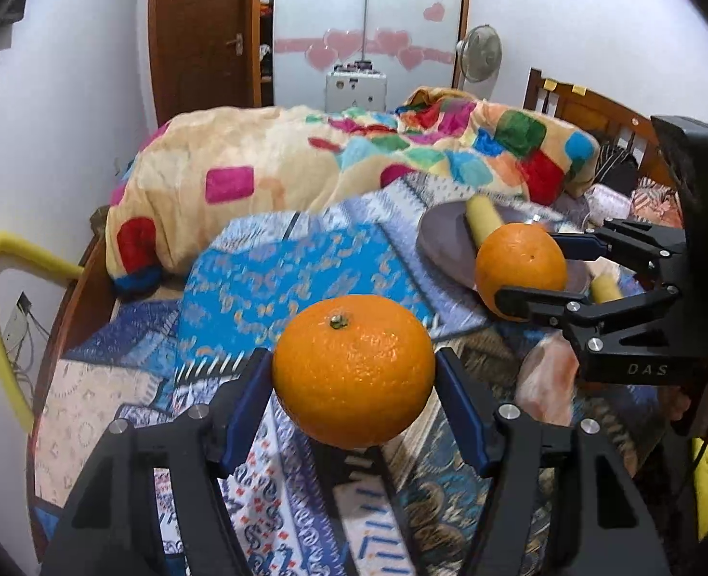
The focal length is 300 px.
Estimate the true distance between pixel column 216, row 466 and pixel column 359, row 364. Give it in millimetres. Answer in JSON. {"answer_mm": 56}
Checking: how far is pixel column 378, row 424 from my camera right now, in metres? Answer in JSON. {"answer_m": 0.094}
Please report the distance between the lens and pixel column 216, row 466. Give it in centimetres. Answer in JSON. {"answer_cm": 6.0}
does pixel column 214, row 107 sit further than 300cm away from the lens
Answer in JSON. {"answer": false}
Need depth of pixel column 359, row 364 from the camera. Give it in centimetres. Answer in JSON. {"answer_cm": 9.6}
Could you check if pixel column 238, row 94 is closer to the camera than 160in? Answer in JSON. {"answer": true}
